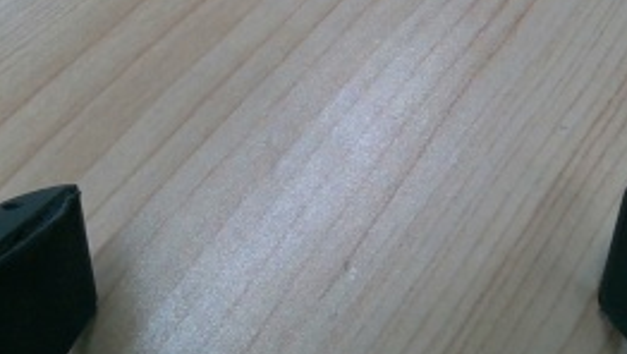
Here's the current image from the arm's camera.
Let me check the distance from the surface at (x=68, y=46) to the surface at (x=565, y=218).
116 mm
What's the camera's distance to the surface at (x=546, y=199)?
107 mm
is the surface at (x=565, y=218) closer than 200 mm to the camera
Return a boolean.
true
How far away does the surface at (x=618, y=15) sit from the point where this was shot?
129 mm
